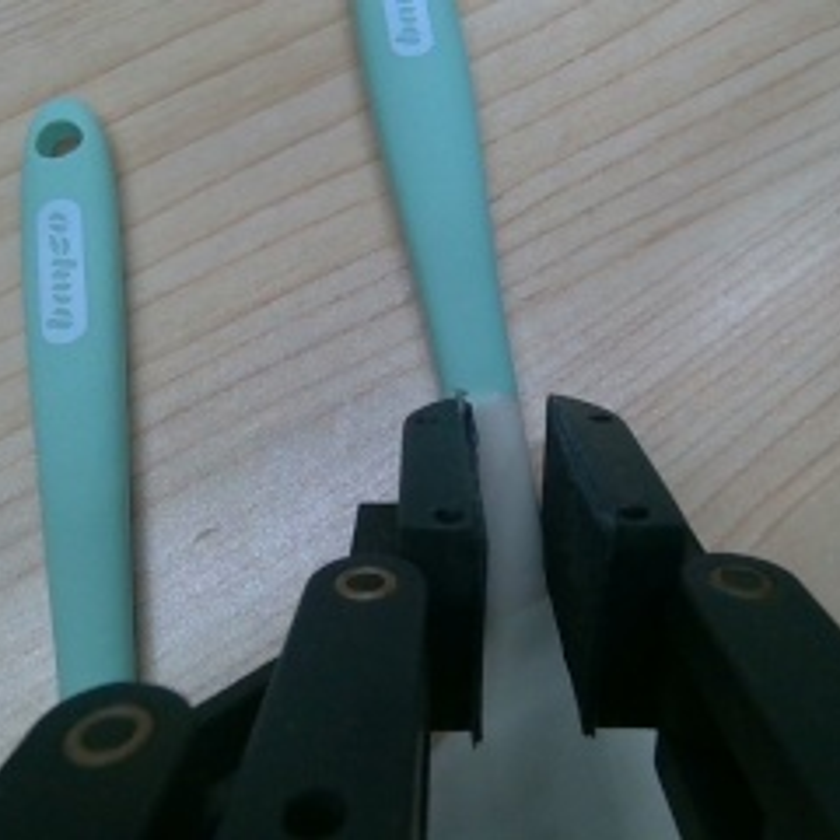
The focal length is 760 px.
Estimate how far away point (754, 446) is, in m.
0.115
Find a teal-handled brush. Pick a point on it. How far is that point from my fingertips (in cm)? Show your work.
Where the fingertips would meet: pixel (492, 470), depth ≈ 11.4 cm
Teal-handled brush: pixel (68, 187), depth ≈ 12.1 cm
Ahead = object depth − fingertip depth = 12.1 − 11.4 = 0.7 cm
Right of the fingertips ≈ -6.7 cm
Down from the fingertips ≈ -4.5 cm
Distance = √(ahead² + right² + down²) = √(0.7² + (-6.7)² + (-4.5)²) = 8.1 cm
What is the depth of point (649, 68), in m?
0.134
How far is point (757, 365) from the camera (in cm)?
11.9
